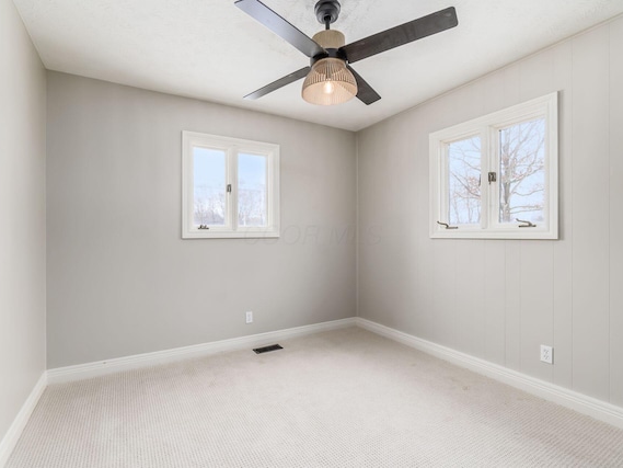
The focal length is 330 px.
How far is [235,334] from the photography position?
344 centimetres

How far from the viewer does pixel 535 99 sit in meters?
2.43

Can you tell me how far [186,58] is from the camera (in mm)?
2499

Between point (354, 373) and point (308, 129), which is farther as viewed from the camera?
point (308, 129)

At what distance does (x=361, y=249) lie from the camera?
424cm

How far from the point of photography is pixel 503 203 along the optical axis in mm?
2718

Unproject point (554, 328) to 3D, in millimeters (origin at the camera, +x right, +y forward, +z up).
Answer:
(1729, 2355, -669)

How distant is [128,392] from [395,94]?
11.1ft

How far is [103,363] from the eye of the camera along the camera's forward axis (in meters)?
2.81

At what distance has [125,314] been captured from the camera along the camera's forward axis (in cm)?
291

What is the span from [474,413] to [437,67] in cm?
255

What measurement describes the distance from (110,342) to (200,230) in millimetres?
1228

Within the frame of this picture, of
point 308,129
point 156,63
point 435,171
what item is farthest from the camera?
point 308,129

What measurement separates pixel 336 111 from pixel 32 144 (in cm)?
267

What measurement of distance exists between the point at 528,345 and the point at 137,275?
3.26 meters

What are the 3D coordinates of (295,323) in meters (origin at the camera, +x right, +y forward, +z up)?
(-0.19, 3.83, -1.04)

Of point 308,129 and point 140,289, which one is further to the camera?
point 308,129

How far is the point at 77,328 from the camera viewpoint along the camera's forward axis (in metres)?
2.72

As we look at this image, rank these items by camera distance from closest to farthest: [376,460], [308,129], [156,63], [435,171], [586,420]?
1. [376,460]
2. [586,420]
3. [156,63]
4. [435,171]
5. [308,129]

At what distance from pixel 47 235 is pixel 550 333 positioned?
152 inches

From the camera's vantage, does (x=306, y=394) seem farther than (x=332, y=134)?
No

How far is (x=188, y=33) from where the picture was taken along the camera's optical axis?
7.19 feet

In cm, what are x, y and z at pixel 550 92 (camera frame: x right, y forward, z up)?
(170, 236, 101)
